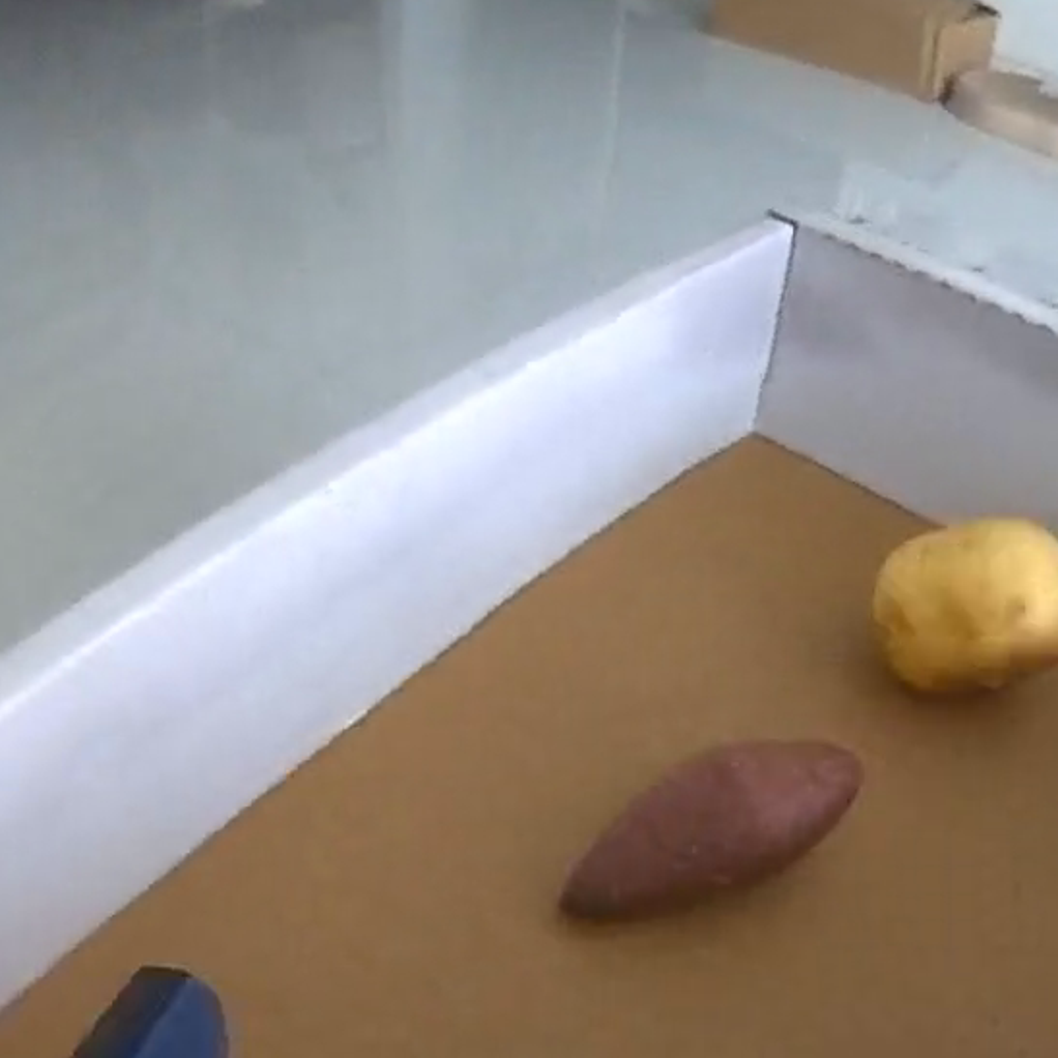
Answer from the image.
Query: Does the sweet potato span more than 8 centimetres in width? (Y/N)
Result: N
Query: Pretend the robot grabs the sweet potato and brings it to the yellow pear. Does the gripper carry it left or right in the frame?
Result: right
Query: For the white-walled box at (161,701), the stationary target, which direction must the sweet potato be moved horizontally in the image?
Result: left
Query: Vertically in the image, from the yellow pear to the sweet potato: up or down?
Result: down
